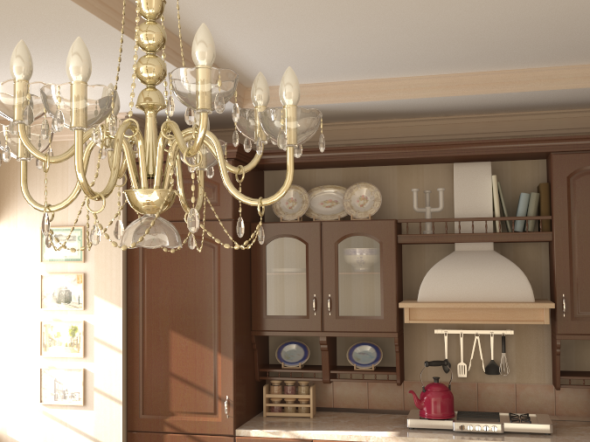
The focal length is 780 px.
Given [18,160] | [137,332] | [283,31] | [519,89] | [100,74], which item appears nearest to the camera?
[18,160]

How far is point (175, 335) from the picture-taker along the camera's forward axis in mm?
4079

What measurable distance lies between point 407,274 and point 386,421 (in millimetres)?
822

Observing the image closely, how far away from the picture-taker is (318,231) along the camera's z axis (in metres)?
4.22

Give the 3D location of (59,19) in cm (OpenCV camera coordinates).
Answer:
(-78, -67, 256)

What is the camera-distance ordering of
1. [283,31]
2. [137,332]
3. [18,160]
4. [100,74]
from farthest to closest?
[137,332] > [100,74] > [283,31] > [18,160]

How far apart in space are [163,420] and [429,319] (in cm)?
148

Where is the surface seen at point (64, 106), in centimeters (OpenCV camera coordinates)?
(-30, -15, 99)

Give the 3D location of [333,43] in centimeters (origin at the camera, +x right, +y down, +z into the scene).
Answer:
(16, -74, 324)

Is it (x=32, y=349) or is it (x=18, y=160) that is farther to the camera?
(x=32, y=349)

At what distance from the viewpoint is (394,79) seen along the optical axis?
3856 millimetres

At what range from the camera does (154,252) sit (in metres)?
4.13

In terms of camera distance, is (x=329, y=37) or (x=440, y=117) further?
(x=440, y=117)

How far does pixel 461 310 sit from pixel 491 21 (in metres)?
1.54

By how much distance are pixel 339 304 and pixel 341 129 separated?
104cm

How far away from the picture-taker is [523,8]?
2825 millimetres

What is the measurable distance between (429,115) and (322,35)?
4.50ft

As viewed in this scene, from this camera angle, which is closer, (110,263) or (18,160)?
(18,160)

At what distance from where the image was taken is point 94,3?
249 centimetres

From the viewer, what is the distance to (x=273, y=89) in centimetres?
402

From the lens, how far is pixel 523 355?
4.23 meters

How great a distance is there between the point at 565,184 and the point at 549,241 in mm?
327

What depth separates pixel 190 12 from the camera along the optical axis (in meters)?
2.82
